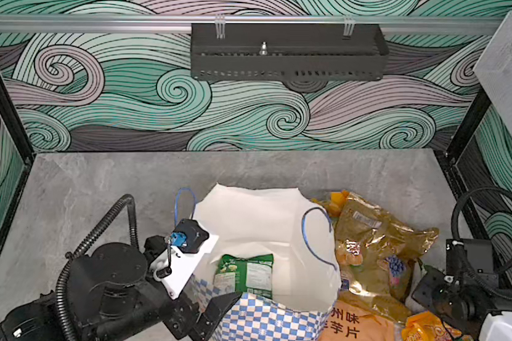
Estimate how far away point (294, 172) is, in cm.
121.1
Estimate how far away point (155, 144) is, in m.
1.26
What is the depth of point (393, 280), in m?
0.94
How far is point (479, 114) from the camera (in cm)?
117.2
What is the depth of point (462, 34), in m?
1.03
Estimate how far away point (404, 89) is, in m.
1.15
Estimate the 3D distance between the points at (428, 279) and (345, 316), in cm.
20.4
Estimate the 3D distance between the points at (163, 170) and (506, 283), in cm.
88.7
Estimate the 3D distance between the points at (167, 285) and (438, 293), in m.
0.47
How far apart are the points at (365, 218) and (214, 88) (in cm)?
48.7
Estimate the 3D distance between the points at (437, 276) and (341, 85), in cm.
55.2
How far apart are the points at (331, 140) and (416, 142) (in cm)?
25.4
